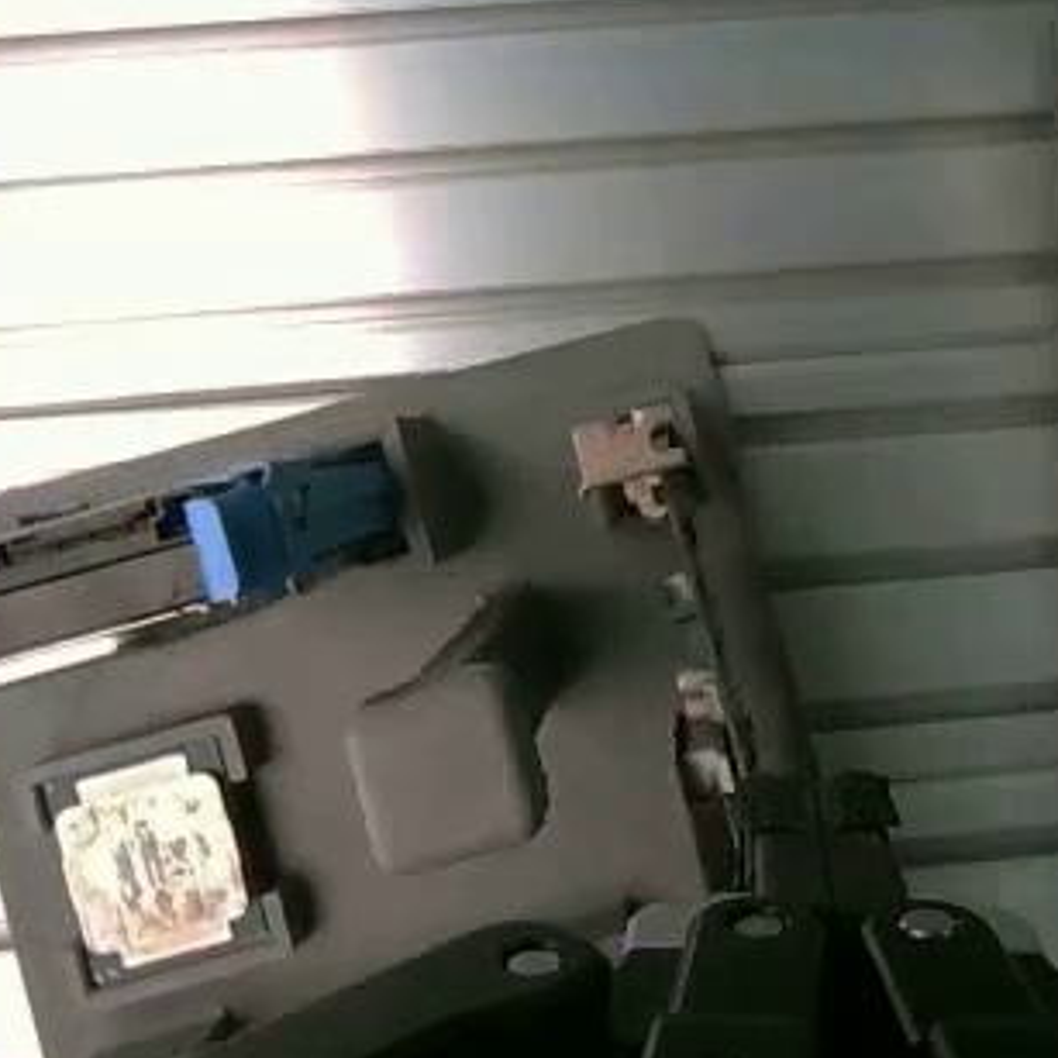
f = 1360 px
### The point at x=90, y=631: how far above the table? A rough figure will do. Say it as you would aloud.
sixteen centimetres

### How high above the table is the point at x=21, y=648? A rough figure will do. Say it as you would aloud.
sixteen centimetres

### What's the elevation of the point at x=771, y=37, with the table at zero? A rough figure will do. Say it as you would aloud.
zero centimetres

